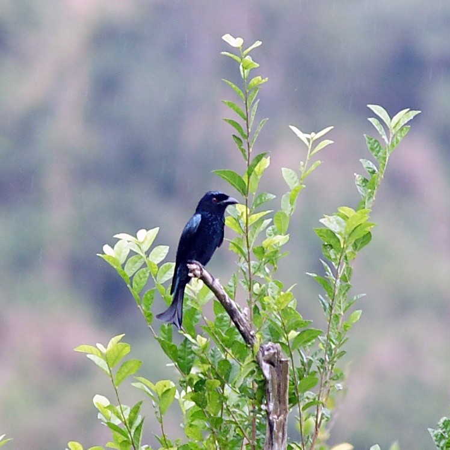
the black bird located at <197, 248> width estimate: 0.07 meters
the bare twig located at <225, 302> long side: 0.16 meters
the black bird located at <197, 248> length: 0.27 meters
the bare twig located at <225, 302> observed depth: 1.92 meters
